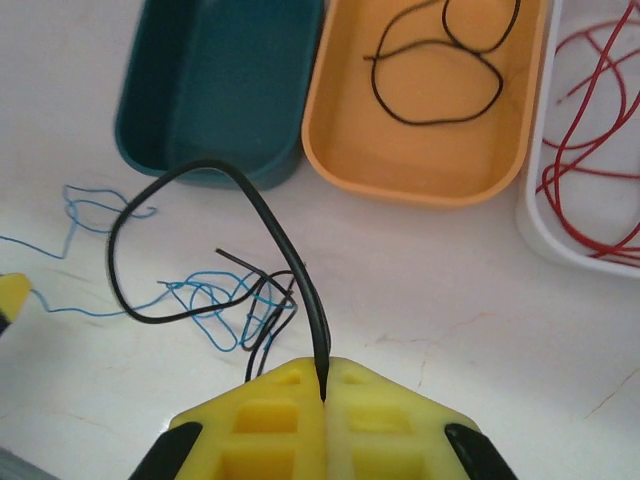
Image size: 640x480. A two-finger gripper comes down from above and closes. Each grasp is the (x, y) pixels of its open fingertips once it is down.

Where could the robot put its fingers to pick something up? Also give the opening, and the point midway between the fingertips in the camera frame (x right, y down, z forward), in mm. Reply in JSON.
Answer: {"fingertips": [[157, 204], [162, 171]], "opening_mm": 28, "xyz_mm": [-128, -42, 317]}

